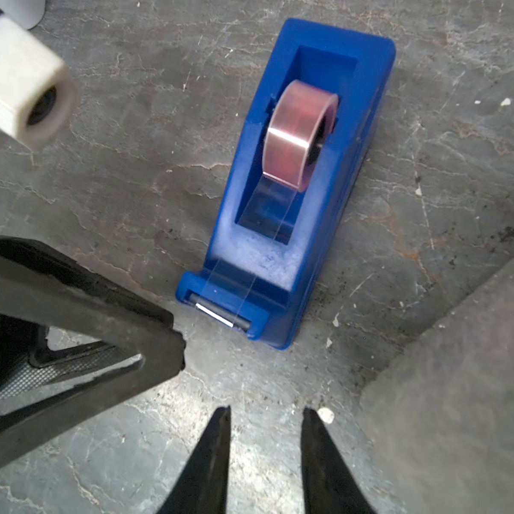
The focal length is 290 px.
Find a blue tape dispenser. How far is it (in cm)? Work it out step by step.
Position in the image: (311, 122)
Edge pixels: (230, 326), (345, 30)
Apparent size = √((345 - 230)² + (326 - 30)²) = 318 px
Physical size ≈ 14.1 cm
Depth = focal length · physical size / apparent size = 290 · 14.1 / 318 = 12.9 cm
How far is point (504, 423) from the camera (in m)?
0.103
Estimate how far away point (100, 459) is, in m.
0.186
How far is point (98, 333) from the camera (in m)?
0.100
